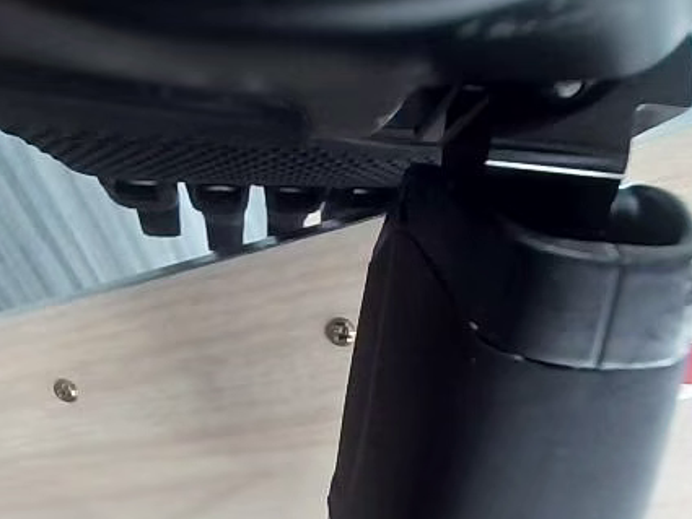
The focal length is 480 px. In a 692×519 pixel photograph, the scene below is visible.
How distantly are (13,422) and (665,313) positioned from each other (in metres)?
0.217

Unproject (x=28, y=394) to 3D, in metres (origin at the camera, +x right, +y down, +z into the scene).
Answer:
(-0.123, 0.052, 0.174)

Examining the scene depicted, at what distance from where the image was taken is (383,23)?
45mm

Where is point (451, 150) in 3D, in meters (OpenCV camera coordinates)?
(0.013, -0.014, 0.067)

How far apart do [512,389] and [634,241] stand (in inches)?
0.89

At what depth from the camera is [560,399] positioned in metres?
0.041

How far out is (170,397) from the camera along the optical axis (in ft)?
0.547

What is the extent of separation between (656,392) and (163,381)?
0.158 metres

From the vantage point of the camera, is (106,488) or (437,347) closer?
(437,347)

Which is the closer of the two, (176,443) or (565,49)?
(565,49)

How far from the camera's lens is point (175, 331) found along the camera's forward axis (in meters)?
0.162

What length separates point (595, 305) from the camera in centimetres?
4.0

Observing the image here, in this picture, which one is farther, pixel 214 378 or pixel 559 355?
pixel 214 378

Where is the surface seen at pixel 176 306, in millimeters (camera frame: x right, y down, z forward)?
(-57, 16, 160)

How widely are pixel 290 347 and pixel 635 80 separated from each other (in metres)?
0.119

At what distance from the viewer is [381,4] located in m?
0.043

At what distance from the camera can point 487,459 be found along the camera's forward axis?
0.141ft

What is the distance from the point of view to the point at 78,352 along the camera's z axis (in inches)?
6.61

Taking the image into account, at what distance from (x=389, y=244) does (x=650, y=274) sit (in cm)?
3.1

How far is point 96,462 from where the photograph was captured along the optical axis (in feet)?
0.578

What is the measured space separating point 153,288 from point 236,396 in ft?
0.153
